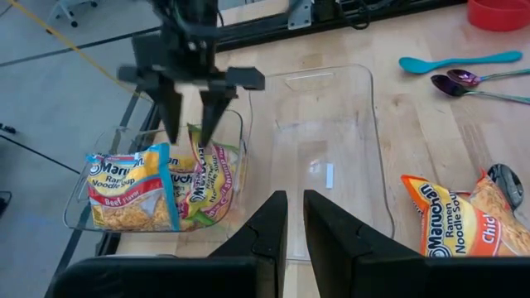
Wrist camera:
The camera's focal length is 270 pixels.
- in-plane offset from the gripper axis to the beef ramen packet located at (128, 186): left by 192 millimeters, down by 107 millimeters
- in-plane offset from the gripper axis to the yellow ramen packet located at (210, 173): left by 82 millimeters, down by 85 millimeters
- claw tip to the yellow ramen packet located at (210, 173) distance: 241 millimeters
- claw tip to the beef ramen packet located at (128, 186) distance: 307 millimeters
